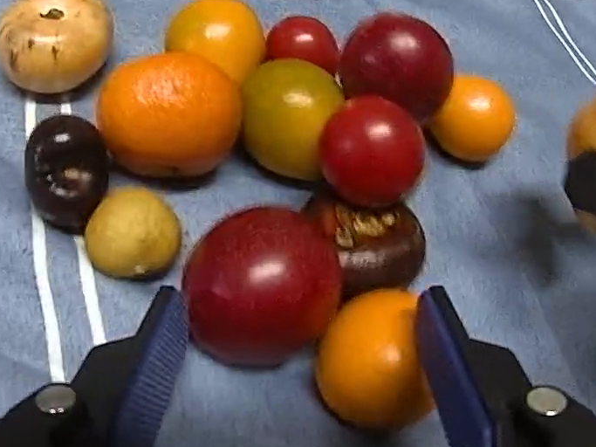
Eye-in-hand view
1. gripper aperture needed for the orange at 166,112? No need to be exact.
44 millimeters
